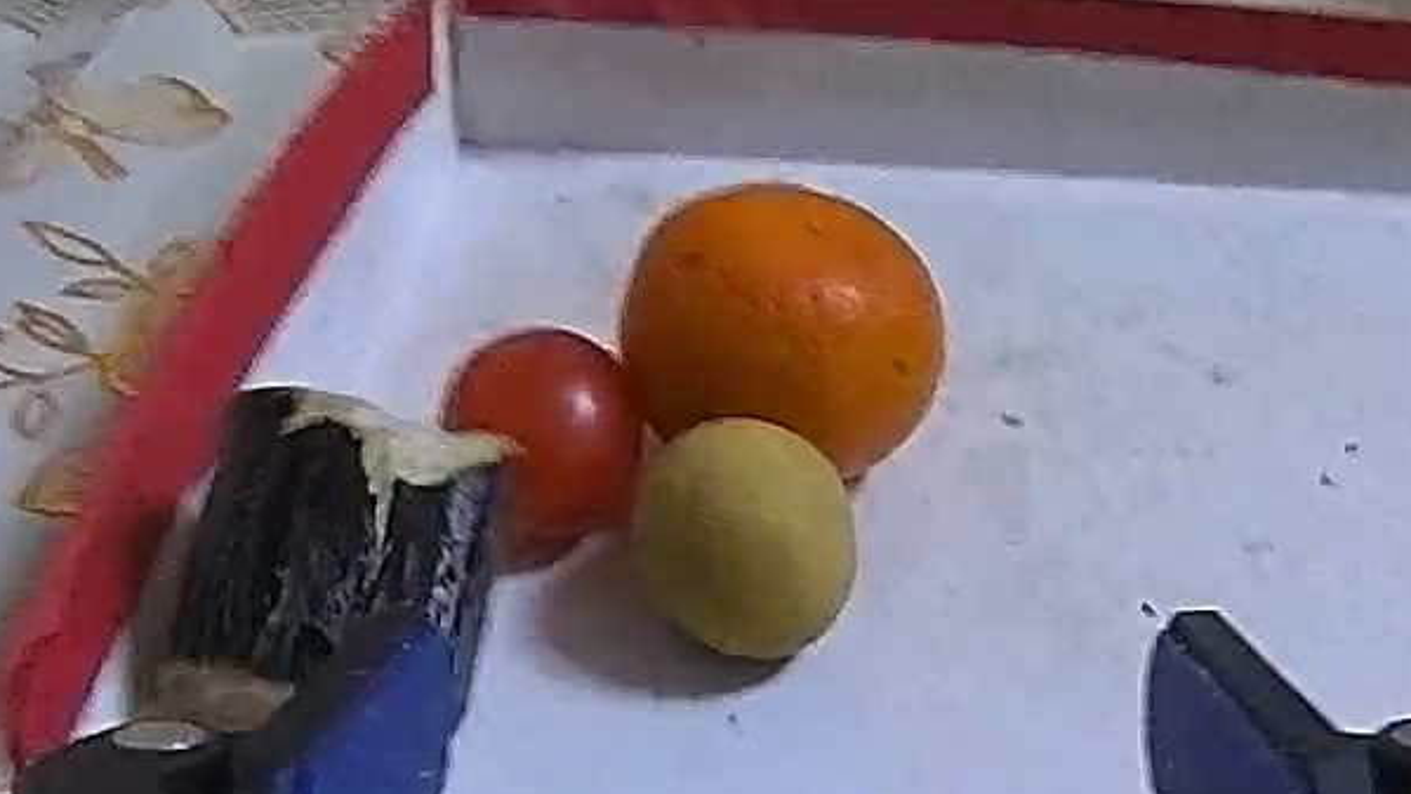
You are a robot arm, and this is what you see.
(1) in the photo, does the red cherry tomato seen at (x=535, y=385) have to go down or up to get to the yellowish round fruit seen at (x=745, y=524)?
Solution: Down.
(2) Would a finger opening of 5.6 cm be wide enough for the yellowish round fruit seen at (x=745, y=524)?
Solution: Yes.
